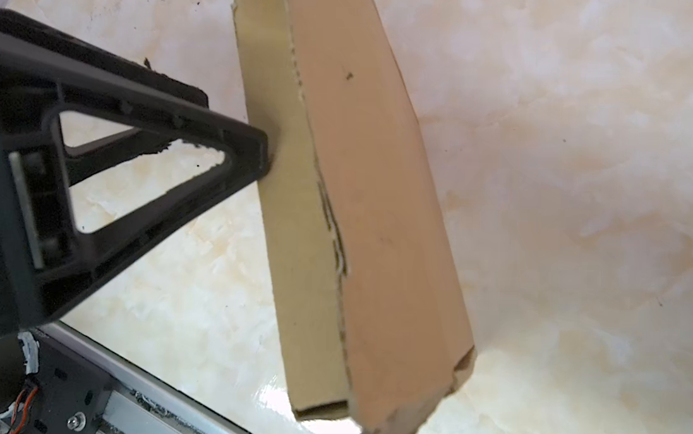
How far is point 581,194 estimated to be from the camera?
0.839 feet

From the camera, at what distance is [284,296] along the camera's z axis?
0.148 meters

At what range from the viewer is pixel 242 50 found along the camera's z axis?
16.6 centimetres

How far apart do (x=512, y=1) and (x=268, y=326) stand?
0.273m

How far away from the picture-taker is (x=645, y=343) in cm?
23.0

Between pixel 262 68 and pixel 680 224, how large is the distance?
0.239m

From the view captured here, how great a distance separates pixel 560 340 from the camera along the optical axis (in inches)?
9.58

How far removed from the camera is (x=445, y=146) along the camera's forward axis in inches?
11.39

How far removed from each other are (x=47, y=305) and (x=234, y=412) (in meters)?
0.218

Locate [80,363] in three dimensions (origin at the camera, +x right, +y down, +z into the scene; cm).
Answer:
(-21.2, 11.0, 34.0)

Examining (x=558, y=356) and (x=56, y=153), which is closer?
(x=56, y=153)

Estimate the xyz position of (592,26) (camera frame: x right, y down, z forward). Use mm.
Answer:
(159, -114, 274)

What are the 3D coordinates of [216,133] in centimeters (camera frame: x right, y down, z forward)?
(-4.1, -2.5, 13.7)

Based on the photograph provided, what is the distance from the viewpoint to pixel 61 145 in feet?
0.365

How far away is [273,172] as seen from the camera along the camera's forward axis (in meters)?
0.154

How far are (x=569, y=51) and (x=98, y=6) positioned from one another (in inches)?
17.20

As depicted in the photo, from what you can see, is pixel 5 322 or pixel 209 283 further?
pixel 209 283

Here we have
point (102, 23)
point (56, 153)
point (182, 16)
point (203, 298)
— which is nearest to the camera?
point (56, 153)

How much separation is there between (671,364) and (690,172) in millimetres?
102

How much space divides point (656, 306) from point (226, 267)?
0.918ft

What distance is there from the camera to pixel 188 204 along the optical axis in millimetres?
138

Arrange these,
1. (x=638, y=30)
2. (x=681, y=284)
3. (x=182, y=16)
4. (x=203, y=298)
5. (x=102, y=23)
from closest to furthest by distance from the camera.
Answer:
(x=681, y=284) < (x=638, y=30) < (x=203, y=298) < (x=182, y=16) < (x=102, y=23)

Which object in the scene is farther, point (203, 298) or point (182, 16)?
point (182, 16)
